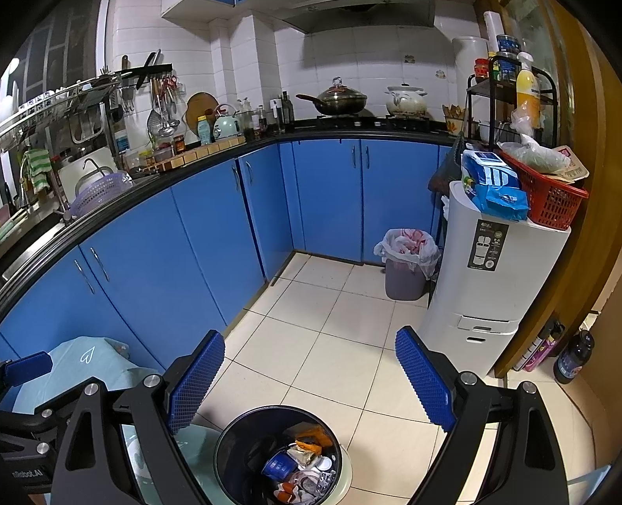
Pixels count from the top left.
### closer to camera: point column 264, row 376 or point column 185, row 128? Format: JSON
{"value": "point column 264, row 376"}

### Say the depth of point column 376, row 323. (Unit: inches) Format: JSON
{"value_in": 41.6}

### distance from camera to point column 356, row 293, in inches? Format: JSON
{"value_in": 48.8}

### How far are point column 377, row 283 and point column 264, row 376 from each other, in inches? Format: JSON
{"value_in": 30.4}

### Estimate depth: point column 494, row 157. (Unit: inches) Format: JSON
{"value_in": 16.7}

